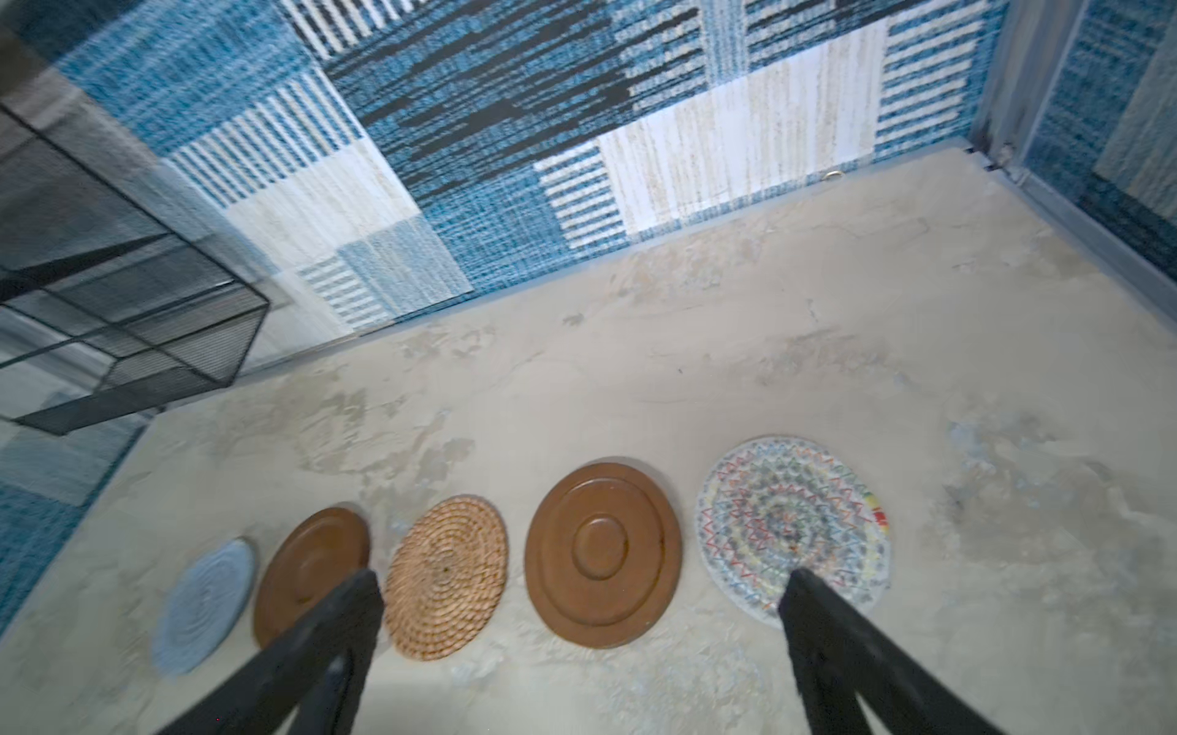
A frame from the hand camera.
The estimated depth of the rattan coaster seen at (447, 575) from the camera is 31.2 centimetres.
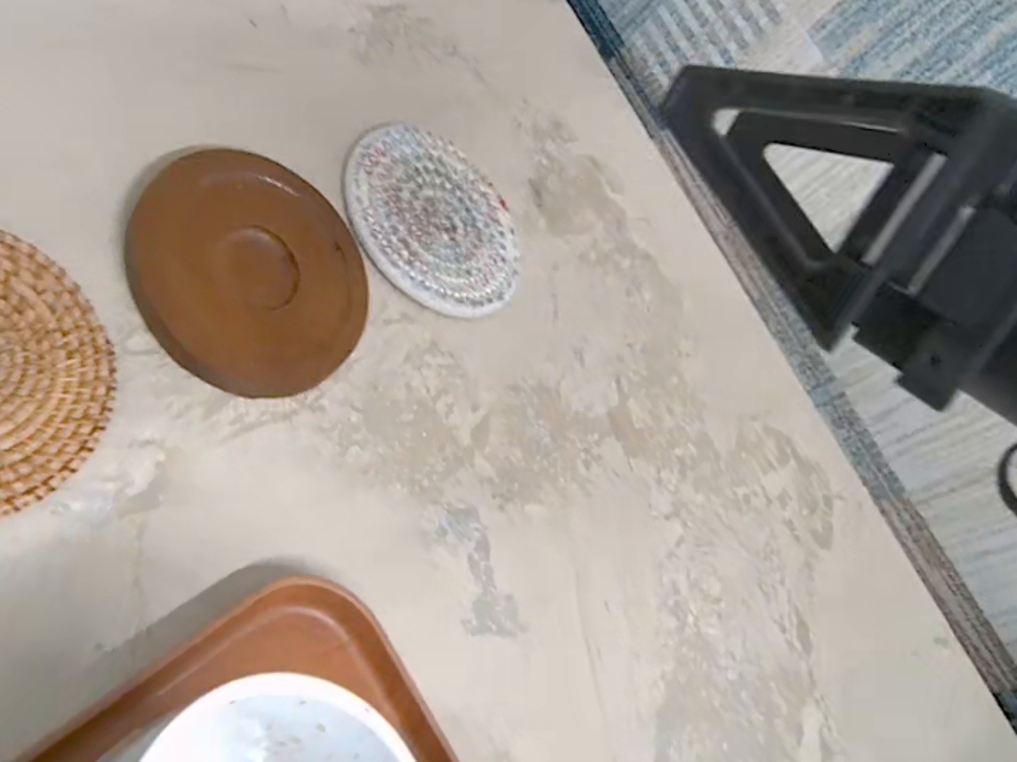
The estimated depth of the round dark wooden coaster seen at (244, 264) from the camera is 41.2 centimetres.
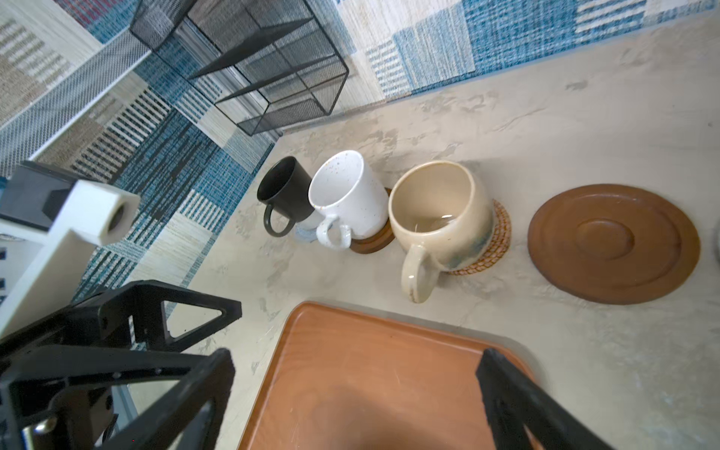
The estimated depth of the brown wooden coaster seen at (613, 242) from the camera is 22.3 centimetres.
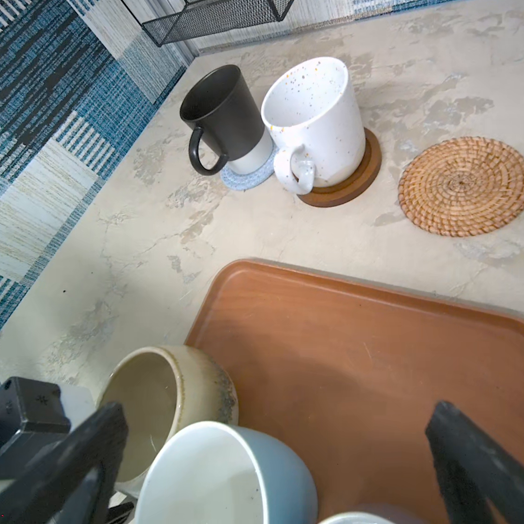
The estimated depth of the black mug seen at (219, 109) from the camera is 34.9 centimetres.
